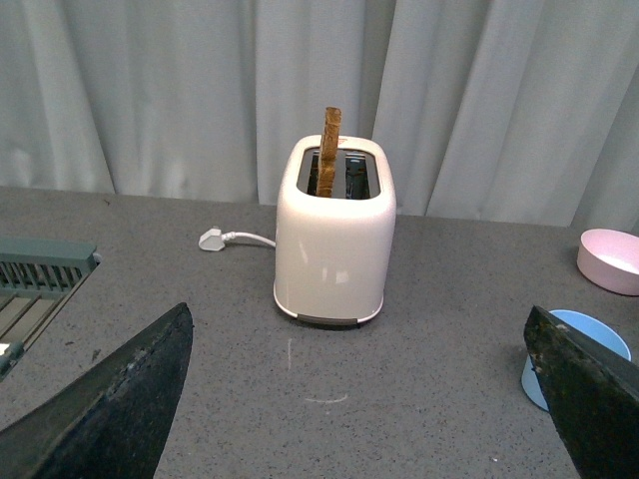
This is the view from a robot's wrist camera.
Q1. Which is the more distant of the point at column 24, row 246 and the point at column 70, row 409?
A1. point at column 24, row 246

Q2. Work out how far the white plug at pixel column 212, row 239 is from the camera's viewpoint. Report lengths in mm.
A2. 587

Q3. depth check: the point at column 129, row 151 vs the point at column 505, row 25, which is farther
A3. point at column 129, row 151

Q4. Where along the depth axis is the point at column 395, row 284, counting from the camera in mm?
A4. 553

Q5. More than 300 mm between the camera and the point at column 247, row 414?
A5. yes

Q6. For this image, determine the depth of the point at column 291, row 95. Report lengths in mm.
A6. 610

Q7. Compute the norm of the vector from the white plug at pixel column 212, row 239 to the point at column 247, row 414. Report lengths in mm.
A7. 284

